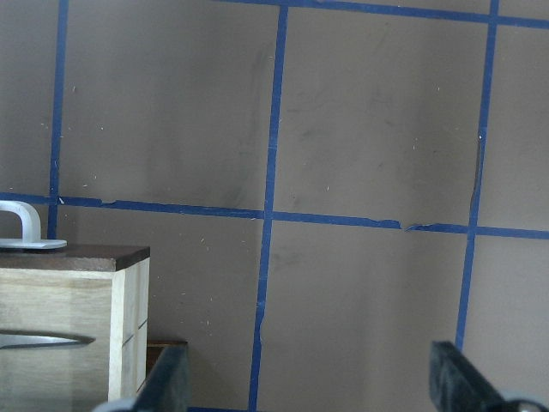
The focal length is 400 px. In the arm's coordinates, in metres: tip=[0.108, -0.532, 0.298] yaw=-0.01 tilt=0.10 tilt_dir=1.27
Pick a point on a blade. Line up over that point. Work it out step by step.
Blade: pixel (43, 341)
Spot straight below the gripper: (281, 255)
Offset right in the image ≈ -0.208 m
Offset up in the image ≈ -0.054 m
Image right, in the arm's axes = (cos(yaw), sin(yaw)) = (cos(-0.01), sin(-0.01)) = (1.000, -0.010)
Image up, in the arm's axes = (-sin(yaw), cos(yaw)) = (0.010, 1.000)
Move = offset right · image right + offset up · image up = -0.208 · (1.000, -0.010) + (-0.054) · (0.010, 1.000) = (-0.209, -0.052) m
New position = tip + move = (0.108, -0.532) + (-0.209, -0.052) = (-0.101, -0.584) m
Length of the move = √((-0.209)² + (-0.052)²) = 0.215 m
Lined up before moving (within 0.02 m)? 0.215 ≥ 0.02, so no
